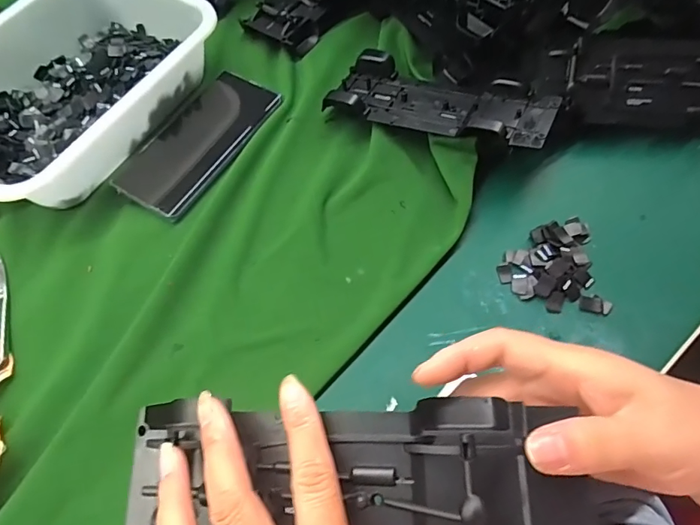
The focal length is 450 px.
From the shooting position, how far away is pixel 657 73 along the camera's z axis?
371 mm

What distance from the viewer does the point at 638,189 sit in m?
0.384

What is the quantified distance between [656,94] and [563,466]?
348mm

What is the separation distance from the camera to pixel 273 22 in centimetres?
45.0

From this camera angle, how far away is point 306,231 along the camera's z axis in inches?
14.40

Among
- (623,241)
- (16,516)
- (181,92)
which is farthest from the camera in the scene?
(181,92)

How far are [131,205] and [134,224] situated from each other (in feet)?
0.068

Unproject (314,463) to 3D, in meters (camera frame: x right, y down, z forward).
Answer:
(-0.014, 0.078, 0.175)

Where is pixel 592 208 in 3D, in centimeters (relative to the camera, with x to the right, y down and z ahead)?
(19.9, -4.5, 37.5)

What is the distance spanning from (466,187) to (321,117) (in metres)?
0.152

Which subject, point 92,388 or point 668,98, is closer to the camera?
point 92,388

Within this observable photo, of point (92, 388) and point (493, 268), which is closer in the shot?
point (92, 388)

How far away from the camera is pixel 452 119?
379 mm

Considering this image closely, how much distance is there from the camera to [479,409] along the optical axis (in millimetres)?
195

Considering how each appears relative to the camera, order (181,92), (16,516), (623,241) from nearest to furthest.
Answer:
(16,516) → (623,241) → (181,92)

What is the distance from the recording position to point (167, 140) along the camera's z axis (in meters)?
0.425

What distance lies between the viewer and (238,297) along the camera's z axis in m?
0.343

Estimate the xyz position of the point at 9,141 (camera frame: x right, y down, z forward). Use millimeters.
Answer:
(-301, -107, 400)

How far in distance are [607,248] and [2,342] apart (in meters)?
0.459

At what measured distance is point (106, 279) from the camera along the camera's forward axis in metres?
0.354

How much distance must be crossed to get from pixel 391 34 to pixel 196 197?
10.04 inches

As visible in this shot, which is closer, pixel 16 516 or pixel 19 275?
pixel 16 516

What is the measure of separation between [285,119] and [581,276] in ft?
0.925
